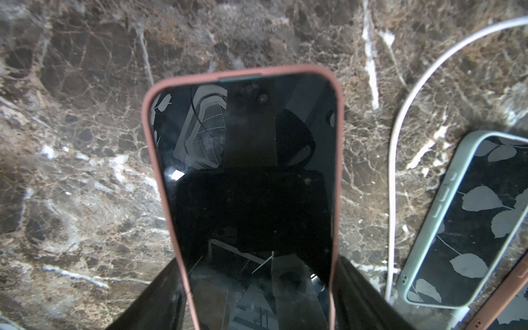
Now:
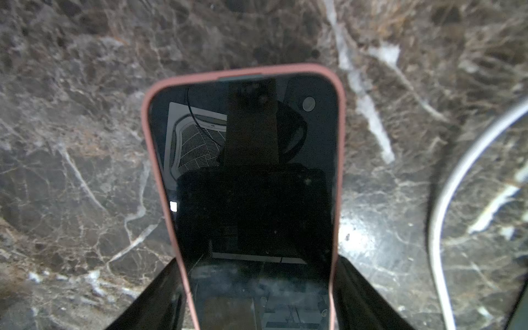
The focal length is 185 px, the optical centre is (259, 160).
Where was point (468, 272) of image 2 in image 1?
[401, 197]
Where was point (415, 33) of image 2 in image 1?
[403, 31]
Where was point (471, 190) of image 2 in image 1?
[413, 139]
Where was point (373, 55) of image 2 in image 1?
[380, 36]
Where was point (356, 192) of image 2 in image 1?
[352, 125]
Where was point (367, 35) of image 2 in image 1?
[380, 22]
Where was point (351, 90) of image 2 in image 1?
[365, 54]
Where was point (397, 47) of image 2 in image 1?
[393, 36]
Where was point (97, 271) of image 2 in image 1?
[124, 155]
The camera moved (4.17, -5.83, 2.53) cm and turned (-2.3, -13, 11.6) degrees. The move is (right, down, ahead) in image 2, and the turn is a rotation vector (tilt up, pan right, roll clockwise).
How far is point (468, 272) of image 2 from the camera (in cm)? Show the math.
Same point in image 1: (401, 197)
Lens distortion: small, but non-square pixels can throw off triangulation
Depth ≈ 9.4 cm
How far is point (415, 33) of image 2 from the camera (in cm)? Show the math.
Same point in image 1: (403, 31)
Lens distortion: small, but non-square pixels can throw off triangulation
Depth ≈ 6.9 cm
